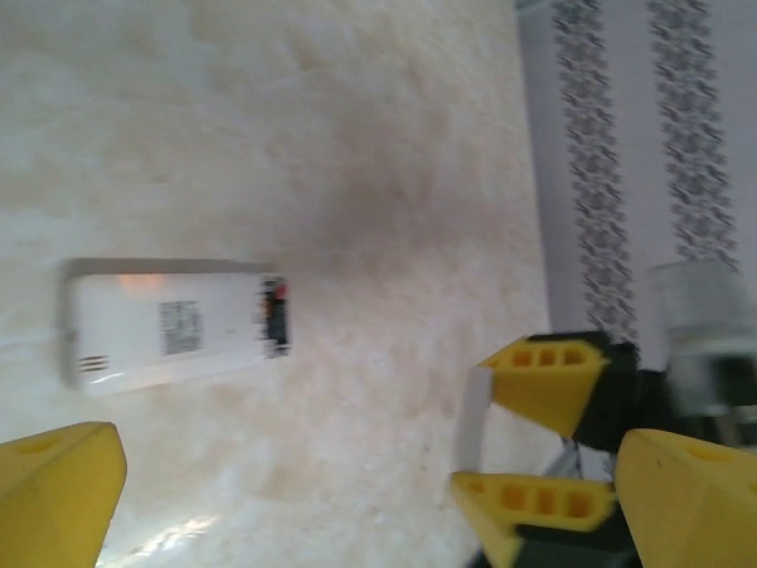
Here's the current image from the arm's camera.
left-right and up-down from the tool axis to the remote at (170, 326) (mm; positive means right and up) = -96, -57
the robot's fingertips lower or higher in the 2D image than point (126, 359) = lower
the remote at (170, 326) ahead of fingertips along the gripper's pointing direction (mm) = 133
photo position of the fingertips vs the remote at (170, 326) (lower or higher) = lower
